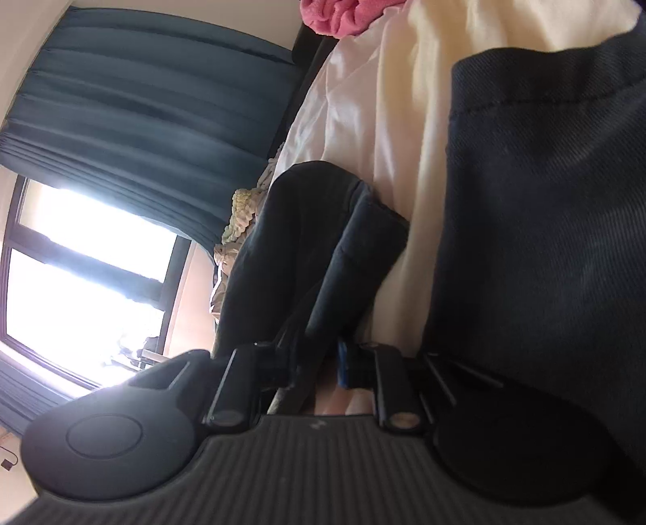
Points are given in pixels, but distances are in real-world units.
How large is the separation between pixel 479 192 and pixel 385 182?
0.064 metres

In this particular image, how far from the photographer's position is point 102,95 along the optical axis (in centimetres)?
113.2

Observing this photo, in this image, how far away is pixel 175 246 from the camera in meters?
1.490

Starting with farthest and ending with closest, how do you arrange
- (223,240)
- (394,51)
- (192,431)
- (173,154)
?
(173,154) > (223,240) > (394,51) > (192,431)

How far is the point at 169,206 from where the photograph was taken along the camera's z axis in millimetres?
1304

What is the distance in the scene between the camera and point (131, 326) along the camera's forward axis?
1562 millimetres

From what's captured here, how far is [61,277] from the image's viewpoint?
137.9 centimetres

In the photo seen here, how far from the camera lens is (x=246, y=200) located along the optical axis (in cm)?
102.5

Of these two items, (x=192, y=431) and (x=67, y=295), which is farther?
(x=67, y=295)

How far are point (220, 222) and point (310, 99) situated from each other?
110.3 cm

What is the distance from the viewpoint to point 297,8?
1.031 m

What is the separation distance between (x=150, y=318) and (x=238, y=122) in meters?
1.220

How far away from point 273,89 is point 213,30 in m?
0.545

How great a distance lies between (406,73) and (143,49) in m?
1.786

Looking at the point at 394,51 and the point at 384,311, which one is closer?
the point at 384,311

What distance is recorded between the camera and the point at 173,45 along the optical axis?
4.002 feet

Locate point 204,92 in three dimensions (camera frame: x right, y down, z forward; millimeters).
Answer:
(-587, -873, 1322)

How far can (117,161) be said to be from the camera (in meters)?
1.210

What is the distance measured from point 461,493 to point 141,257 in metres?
1.798

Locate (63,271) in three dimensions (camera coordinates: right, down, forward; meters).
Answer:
(-1.562, 0.075, 1.369)

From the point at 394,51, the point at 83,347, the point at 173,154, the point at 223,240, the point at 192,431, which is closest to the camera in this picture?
the point at 192,431

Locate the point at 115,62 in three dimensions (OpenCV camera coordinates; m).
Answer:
(-1.128, -1.103, 1.123)
